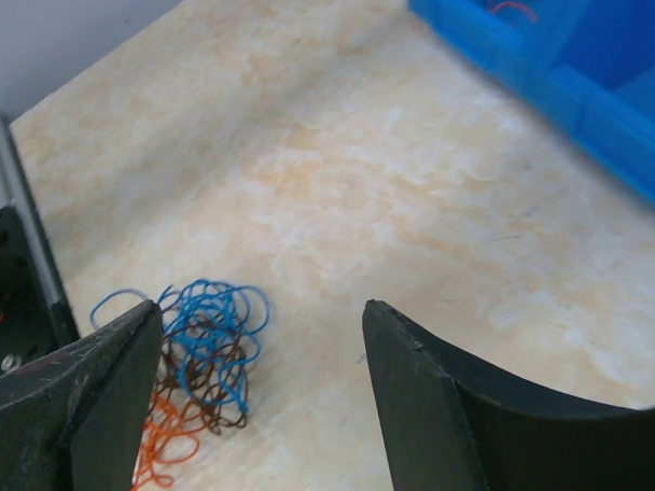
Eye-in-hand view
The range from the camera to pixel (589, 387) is 25.9 cm.
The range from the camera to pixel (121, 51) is 55.6 cm.
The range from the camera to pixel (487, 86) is 38.0 cm.
